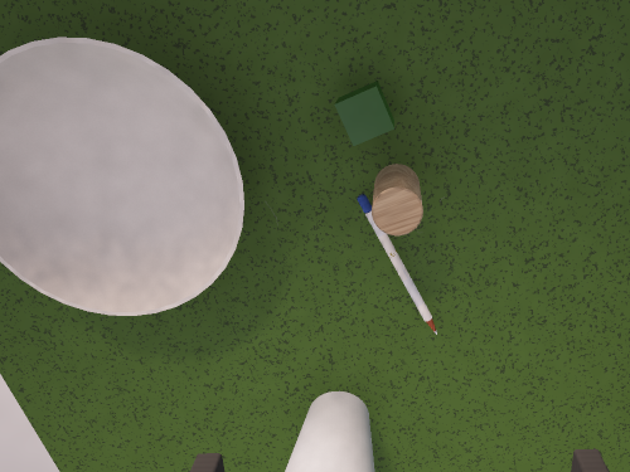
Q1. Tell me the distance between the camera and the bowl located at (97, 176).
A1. 44.4 centimetres

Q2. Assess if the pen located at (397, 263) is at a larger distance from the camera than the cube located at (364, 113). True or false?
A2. true

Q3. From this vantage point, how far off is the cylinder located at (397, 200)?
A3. 36.2 centimetres

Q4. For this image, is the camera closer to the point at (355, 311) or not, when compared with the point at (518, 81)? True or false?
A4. false

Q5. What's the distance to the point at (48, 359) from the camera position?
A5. 51.7 centimetres

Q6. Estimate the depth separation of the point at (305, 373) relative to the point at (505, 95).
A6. 10.6 centimetres

